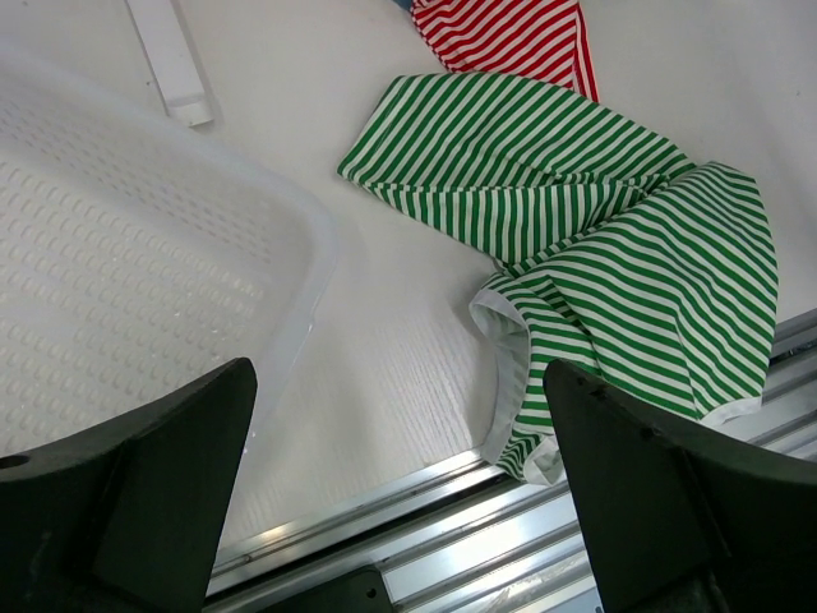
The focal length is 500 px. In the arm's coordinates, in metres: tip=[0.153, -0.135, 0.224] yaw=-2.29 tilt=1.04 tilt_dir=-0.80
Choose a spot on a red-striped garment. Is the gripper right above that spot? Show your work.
Red-striped garment: pixel (534, 38)
Where the gripper would land: (364, 387)
Gap right in the picture ≈ 0.124 m
Gap up in the picture ≈ 0.272 m
Picture right, in the arm's axes = (cos(yaw), sin(yaw)) = (cos(-2.29), sin(-2.29)) = (-0.659, -0.752)
Picture up, in the arm's axes = (-sin(yaw), cos(yaw)) = (0.752, -0.659)
Move = gap right × picture right + gap up × picture up = 0.124 × (-0.659, -0.752) + 0.272 × (0.752, -0.659) = (0.123, -0.272) m
Target = tip + move = (0.153, -0.135) + (0.123, -0.272) = (0.276, -0.407) m
Distance to move = √(0.123² + (-0.272)²) = 0.299 m
Lined up (within 0.02 m)? 0.299 ≥ 0.02, so no
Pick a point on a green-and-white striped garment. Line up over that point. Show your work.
Green-and-white striped garment: pixel (633, 249)
Where the gripper would land: (364, 387)
Gap right in the picture ≈ 0.178 m
Gap up in the picture ≈ 0.093 m
Picture right, in the arm's axes = (cos(yaw), sin(yaw)) = (cos(-2.29), sin(-2.29)) = (-0.659, -0.752)
Picture up, in the arm's axes = (-sin(yaw), cos(yaw)) = (0.752, -0.659)
Move = gap right × picture right + gap up × picture up = 0.178 × (-0.659, -0.752) + 0.093 × (0.752, -0.659) = (-0.047, -0.195) m
Target = tip + move = (0.153, -0.135) + (-0.047, -0.195) = (0.106, -0.330) m
Distance to move = √((-0.047)² + (-0.195)²) = 0.201 m
Lined up before the move (within 0.02 m)? 0.201 ≥ 0.02, so no
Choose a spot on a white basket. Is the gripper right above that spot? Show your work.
White basket: pixel (160, 258)
Where the gripper would land: (364, 387)
Gap right in the picture ≈ -0.147 m
Gap up in the picture ≈ 0.088 m
Picture right, in the arm's axes = (cos(yaw), sin(yaw)) = (cos(-2.29), sin(-2.29)) = (-0.659, -0.752)
Picture up, in the arm's axes = (-sin(yaw), cos(yaw)) = (0.752, -0.659)
Move = gap right × picture right + gap up × picture up = -0.147 × (-0.659, -0.752) + 0.088 × (0.752, -0.659) = (0.163, 0.053) m
Target = tip + move = (0.153, -0.135) + (0.163, 0.053) = (0.316, -0.082) m
Distance to move = √(0.163² + 0.053²) = 0.171 m
Lined up (within 0.02 m)? 0.171 ≥ 0.02, so no
